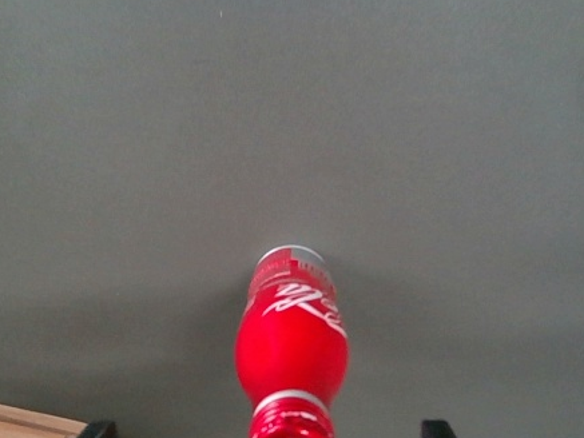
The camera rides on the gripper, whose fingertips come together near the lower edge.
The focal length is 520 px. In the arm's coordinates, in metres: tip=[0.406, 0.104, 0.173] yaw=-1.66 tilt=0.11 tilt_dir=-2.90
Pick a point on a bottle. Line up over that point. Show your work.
Bottle: pixel (292, 339)
Spot straight below the gripper: (264, 404)
Offset right in the picture: about 0.010 m
Offset up in the picture: about 0.010 m
Picture right, in the arm's axes = (cos(yaw), sin(yaw)) = (cos(-1.66), sin(-1.66)) = (-0.089, -0.996)
Picture up, in the arm's axes = (-sin(yaw), cos(yaw)) = (0.996, -0.089)
Move = offset right * picture right + offset up * picture up = 0.010 * (-0.089, -0.996) + 0.010 * (0.996, -0.089) = (0.009, -0.011) m
Goal = tip + move = (0.406, 0.104) + (0.009, -0.011) = (0.415, 0.093) m
Length of the move = sqrt(0.009^2 + (-0.011)^2) = 0.014 m
Already lined up (within 0.02 m)? 0.014 < 0.02, so yes
